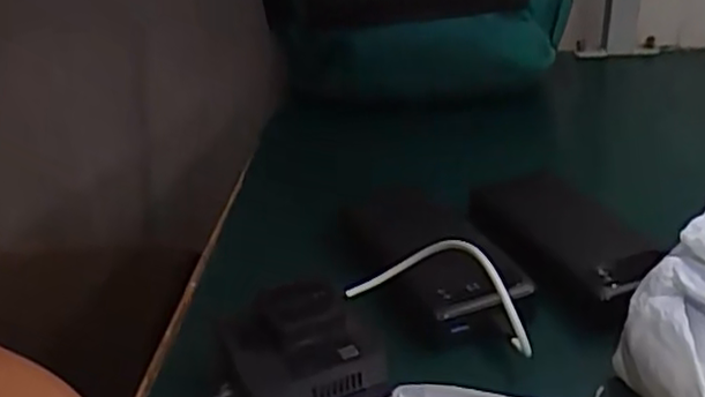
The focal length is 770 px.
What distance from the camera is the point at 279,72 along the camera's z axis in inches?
33.75

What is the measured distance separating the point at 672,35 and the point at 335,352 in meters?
0.73

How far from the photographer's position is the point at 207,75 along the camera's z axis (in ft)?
3.26

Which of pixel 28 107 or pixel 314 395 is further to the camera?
pixel 28 107

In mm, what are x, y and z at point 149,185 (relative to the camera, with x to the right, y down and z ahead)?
(-286, -18, 1087)

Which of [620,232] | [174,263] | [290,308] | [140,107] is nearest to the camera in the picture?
[290,308]

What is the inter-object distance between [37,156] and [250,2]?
0.43 meters

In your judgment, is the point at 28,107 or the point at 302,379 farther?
the point at 28,107

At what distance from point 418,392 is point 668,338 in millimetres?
126

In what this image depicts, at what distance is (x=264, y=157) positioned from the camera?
940 millimetres

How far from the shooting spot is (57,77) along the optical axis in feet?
3.47

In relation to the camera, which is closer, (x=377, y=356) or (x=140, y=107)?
(x=377, y=356)

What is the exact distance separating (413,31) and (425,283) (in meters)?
0.34

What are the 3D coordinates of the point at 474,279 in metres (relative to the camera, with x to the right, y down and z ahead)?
(0.071, 0.048, 0.451)

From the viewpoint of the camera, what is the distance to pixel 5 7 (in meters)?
1.02

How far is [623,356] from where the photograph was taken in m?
0.40

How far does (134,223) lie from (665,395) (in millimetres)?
872

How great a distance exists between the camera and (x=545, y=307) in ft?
1.48

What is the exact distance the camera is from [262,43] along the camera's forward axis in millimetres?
881

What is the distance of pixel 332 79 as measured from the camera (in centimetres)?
78.4

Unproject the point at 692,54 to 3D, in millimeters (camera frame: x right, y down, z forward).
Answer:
(390, -164, 896)

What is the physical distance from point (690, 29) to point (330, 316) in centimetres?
73.4

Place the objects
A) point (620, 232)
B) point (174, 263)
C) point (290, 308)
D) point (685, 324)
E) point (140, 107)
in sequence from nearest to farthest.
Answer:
point (685, 324), point (290, 308), point (620, 232), point (174, 263), point (140, 107)
